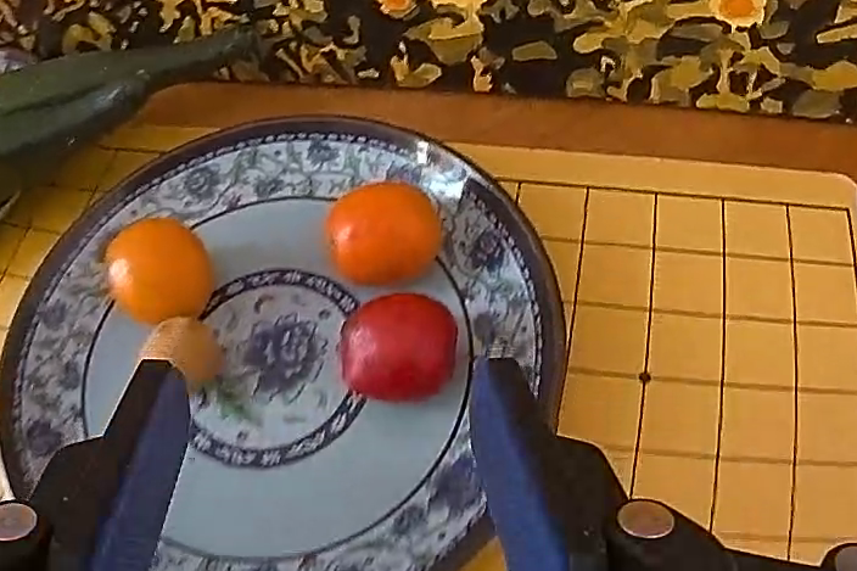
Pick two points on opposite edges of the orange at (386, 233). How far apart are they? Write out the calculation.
True size ≈ 3.3 cm
Edges: (326, 233), (441, 233)
Apparent size = 441 − 326 = 115 px
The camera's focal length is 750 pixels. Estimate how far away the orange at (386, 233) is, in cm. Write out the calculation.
Depth = focal length × true size / apparent size = 750 × 3.3 / 115 = 21.5 cm
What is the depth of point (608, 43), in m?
0.251
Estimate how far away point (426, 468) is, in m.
0.191
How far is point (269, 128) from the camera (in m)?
0.266
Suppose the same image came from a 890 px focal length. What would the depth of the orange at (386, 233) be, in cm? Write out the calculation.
Depth = focal length × true size / apparent size = 890 × 3.3 / 115 = 25.5 cm
